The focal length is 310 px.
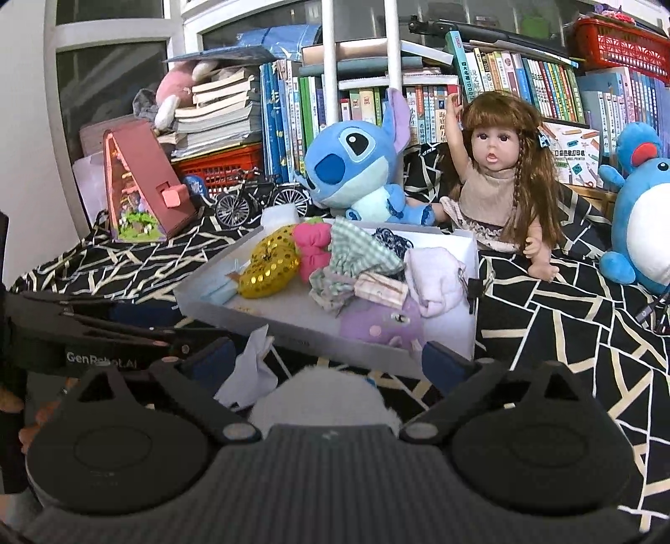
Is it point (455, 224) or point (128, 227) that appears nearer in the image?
point (455, 224)

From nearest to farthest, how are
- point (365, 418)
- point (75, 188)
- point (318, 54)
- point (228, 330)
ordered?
point (365, 418)
point (228, 330)
point (318, 54)
point (75, 188)

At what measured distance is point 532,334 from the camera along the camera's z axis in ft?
0.809

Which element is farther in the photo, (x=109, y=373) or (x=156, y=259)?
(x=156, y=259)

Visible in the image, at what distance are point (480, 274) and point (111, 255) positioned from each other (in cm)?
63.6

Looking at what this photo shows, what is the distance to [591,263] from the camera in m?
0.330

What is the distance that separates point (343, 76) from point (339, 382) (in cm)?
48.6

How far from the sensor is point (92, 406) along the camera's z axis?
0.171ft

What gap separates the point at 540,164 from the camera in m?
0.309

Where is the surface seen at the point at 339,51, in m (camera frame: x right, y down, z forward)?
(0.015, -0.374, 0.450)

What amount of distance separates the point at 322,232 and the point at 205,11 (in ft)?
2.760

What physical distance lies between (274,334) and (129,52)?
866 mm

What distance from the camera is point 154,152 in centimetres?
53.1

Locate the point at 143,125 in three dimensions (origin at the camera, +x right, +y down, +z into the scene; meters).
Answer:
(-0.383, -0.288, 0.506)

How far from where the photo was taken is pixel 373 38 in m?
0.428

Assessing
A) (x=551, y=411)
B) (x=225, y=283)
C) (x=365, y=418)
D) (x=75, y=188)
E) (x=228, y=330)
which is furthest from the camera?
(x=75, y=188)

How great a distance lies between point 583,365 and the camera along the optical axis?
20.0cm

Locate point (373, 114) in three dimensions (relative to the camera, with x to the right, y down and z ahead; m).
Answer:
(0.073, -0.260, 0.487)

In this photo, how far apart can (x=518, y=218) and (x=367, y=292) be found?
25.0 centimetres

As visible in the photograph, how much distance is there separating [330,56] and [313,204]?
0.865 feet

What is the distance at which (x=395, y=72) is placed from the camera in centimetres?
40.5

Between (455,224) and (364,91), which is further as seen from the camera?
(364,91)

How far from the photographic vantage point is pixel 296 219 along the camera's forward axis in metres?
0.414
